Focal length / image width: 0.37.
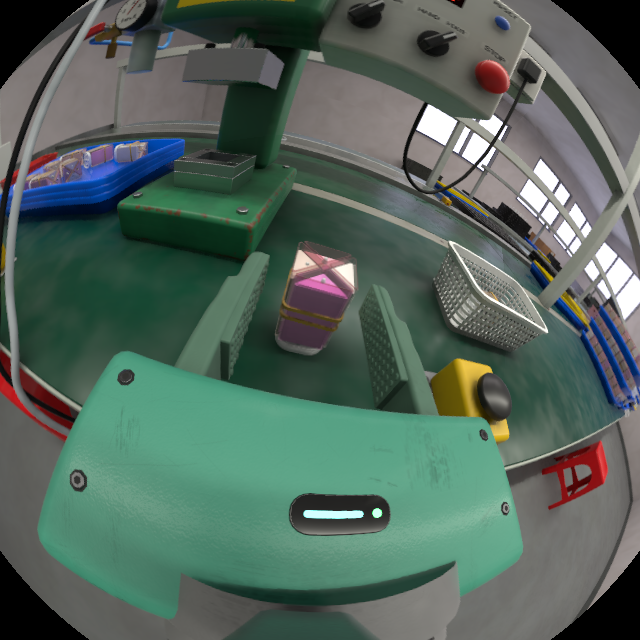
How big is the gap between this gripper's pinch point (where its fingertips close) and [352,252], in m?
0.138

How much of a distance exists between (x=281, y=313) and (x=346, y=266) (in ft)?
0.147

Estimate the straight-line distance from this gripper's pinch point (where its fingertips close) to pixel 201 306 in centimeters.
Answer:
8.6

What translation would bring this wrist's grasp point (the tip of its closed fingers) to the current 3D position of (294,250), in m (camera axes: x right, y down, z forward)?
(-0.024, -0.045, 0.090)

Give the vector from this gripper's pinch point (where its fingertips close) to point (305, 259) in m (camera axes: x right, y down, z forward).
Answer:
(-0.006, -0.007, -0.018)

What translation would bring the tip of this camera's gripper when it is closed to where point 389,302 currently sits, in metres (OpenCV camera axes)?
(0.039, 0.016, -0.020)

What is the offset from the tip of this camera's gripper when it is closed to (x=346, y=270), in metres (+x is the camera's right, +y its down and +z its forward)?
(0.016, -0.002, -0.015)

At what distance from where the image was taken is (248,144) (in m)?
0.238

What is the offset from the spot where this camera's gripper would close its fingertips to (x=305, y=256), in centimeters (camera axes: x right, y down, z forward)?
(-0.6, -1.0, -1.6)

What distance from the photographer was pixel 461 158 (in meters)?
3.068

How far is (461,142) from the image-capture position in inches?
113.43

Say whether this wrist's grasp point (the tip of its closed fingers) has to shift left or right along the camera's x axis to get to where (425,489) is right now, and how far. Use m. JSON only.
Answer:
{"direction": "right", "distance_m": 0.024}

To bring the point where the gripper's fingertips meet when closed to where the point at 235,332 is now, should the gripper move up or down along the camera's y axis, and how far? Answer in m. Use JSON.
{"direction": "down", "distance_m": 0.030}

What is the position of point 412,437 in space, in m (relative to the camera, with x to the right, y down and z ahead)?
(0.022, 0.028, 0.049)

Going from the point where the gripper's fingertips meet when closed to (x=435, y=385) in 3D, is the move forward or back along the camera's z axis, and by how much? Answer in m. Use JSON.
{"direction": "forward", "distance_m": 0.018}

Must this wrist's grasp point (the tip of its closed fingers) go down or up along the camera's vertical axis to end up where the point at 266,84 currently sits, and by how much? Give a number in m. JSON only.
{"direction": "up", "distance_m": 0.185}

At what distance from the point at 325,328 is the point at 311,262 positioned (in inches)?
1.48

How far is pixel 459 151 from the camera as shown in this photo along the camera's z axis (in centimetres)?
301.1

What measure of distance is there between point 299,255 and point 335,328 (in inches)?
1.80

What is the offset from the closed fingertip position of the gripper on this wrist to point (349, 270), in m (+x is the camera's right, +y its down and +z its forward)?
(0.018, -0.002, -0.014)
